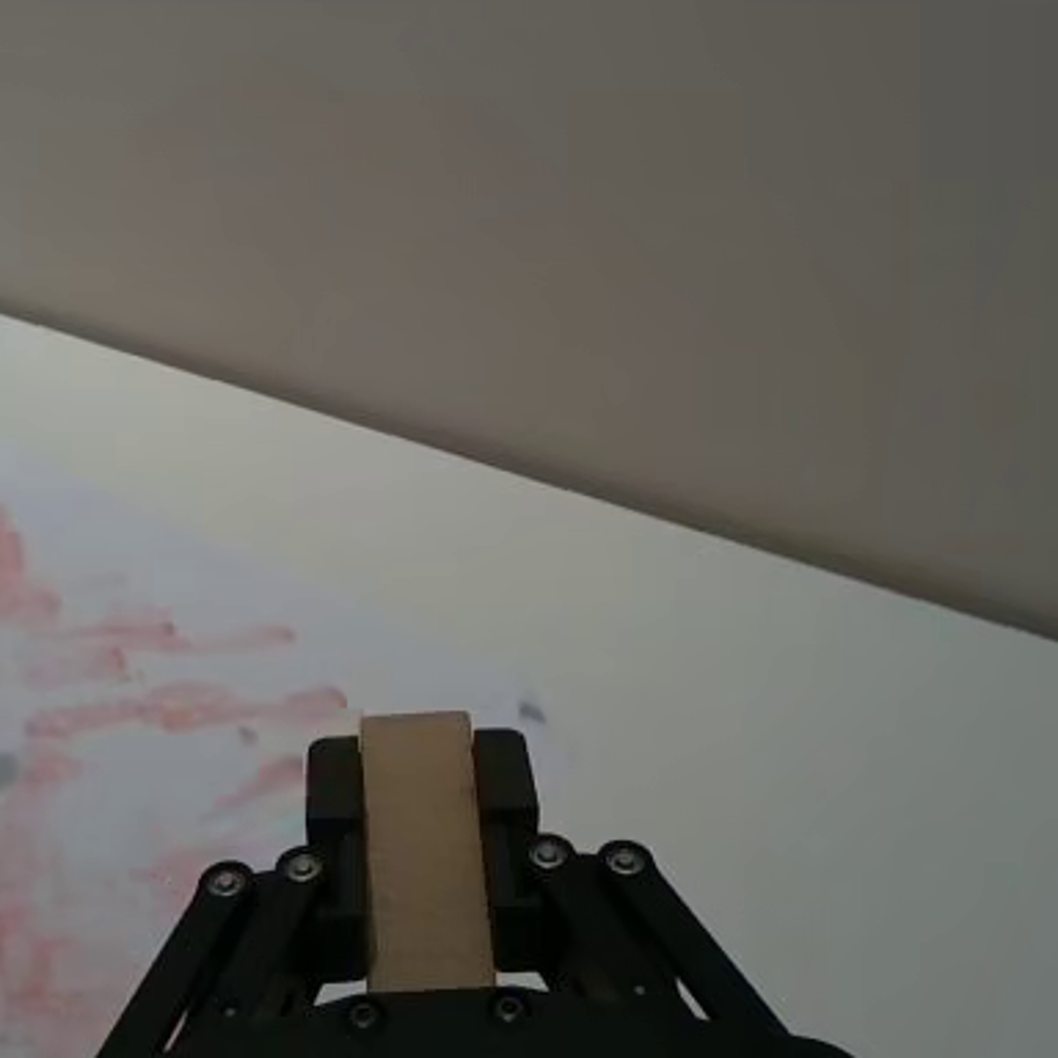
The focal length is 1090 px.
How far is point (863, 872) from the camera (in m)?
0.294
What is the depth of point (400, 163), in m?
0.382
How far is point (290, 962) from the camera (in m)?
0.132
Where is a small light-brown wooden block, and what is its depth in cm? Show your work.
Pixel: (417, 852)
Endpoints: (367, 853), (480, 848)
Apparent span = sqrt((480 - 367)^2 + (853 - 848)^2) = 113 px
True span: about 1.6 cm
Depth = focal length * true span / apparent span = 1090 * 1.6 / 113 = 15.4 cm
